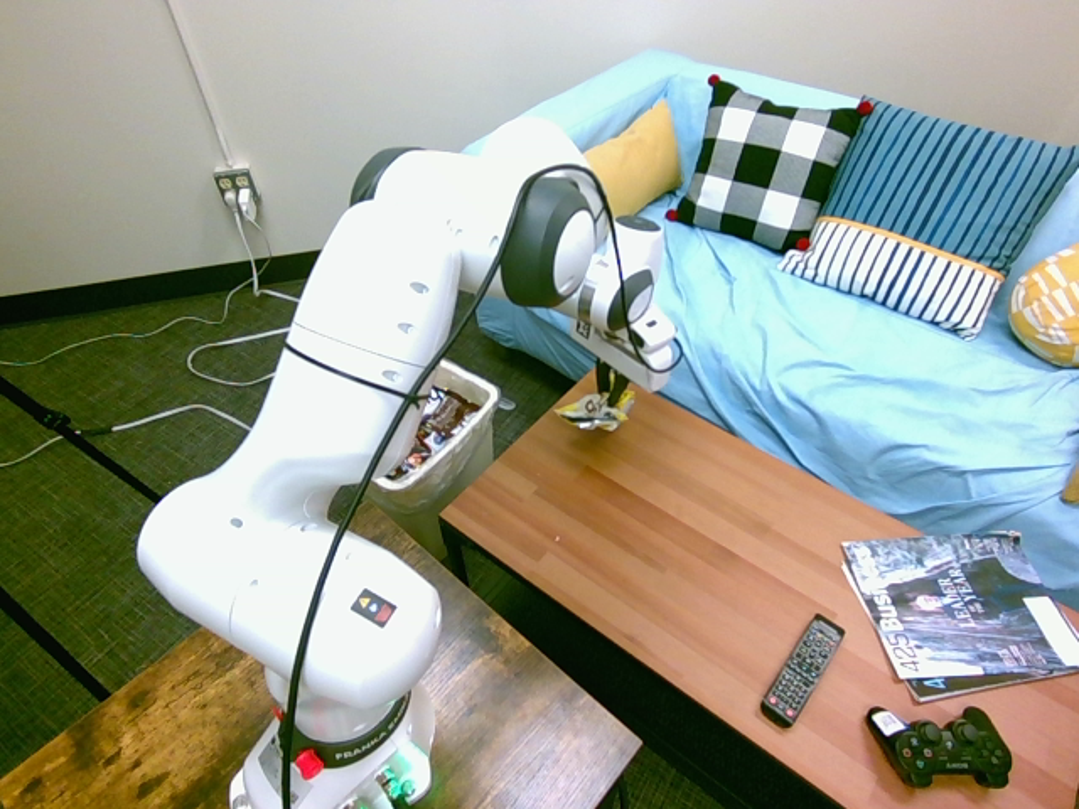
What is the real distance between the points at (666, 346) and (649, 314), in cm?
5.6
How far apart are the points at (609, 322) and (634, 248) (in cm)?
11.0
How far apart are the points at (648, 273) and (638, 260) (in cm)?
2.5
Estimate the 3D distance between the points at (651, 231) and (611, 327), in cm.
14.8
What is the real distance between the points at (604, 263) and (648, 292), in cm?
7.4
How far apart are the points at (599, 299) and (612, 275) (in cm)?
3.7
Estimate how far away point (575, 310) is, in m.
0.926
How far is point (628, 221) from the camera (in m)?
0.939
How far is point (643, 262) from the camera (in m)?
0.928
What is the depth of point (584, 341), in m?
1.136
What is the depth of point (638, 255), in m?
0.920
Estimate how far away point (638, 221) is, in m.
0.948
